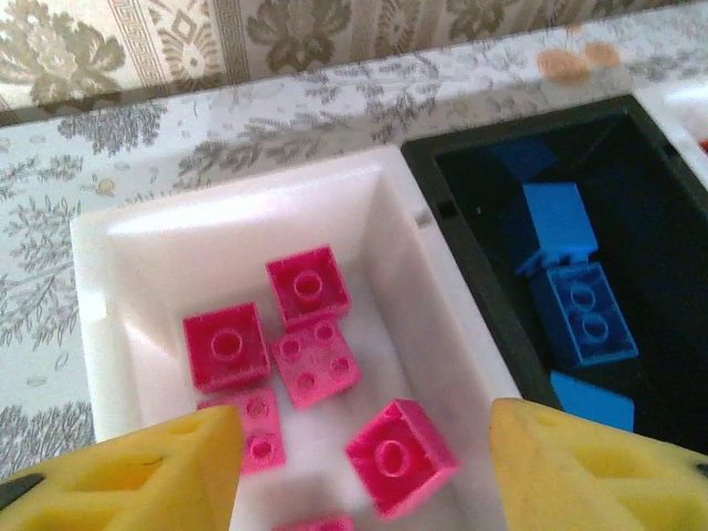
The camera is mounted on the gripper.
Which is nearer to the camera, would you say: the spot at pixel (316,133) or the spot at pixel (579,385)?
The spot at pixel (579,385)

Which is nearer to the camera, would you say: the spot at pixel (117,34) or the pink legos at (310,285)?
The pink legos at (310,285)

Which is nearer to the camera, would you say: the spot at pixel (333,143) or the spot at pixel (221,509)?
The spot at pixel (221,509)

